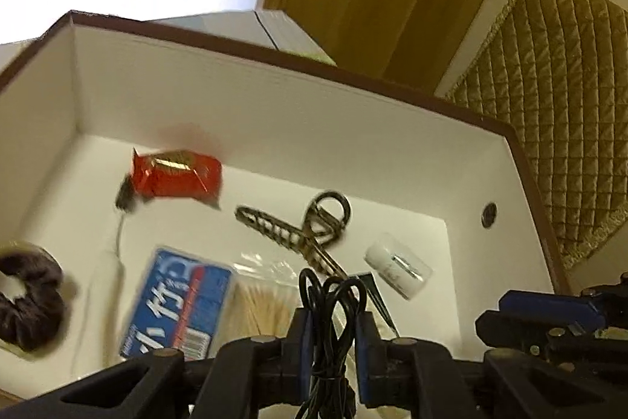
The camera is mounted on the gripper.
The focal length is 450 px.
To put the blue packet near (181, 300) dead centre, is aiming the camera a bit more to the right the correct fix?
no
Suppose I mirror this picture across its horizontal axis. Would the blue packet near (181, 300) then appear on the left or right?
left
If you scatter-plot the objects' pixel coordinates on matplotlib's default y-up axes without inverting them, which of the red snack packet near (181, 172) or the blue packet near (181, 300) is plotted higher?
the blue packet
